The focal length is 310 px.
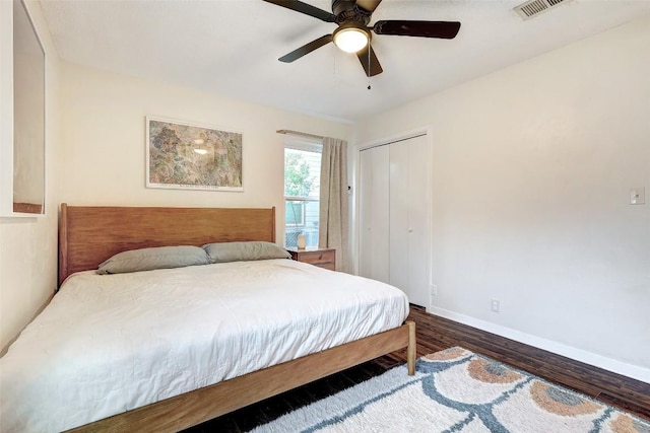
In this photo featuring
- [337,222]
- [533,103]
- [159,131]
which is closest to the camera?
[533,103]

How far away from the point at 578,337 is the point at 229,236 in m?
3.29

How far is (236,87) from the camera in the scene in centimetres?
327

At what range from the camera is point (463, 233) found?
3168mm

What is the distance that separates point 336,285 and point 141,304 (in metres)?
1.14

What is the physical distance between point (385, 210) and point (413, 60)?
6.29 feet

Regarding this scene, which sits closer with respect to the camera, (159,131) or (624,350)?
(624,350)

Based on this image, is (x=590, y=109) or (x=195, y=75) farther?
(x=195, y=75)

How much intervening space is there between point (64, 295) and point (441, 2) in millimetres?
2957

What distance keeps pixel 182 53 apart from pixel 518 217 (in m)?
3.24

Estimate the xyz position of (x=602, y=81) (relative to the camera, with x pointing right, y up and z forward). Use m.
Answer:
(2.05, 1.00, 2.26)

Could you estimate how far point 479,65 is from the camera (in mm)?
2756

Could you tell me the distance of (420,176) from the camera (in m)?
3.61

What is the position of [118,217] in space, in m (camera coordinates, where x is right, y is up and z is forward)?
(-1.93, -0.01, 2.85)

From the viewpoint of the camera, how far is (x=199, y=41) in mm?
2369

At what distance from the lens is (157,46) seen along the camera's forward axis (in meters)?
2.46

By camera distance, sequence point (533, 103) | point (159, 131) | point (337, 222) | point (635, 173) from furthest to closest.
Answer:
point (337, 222) → point (159, 131) → point (533, 103) → point (635, 173)

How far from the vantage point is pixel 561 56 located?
2467 millimetres

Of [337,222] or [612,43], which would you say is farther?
[337,222]

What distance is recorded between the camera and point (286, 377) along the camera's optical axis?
155cm

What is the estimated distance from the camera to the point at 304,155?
427 centimetres

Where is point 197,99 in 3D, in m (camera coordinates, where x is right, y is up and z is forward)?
(-1.39, 1.27, 3.34)

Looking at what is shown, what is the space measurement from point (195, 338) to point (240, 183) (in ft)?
8.30
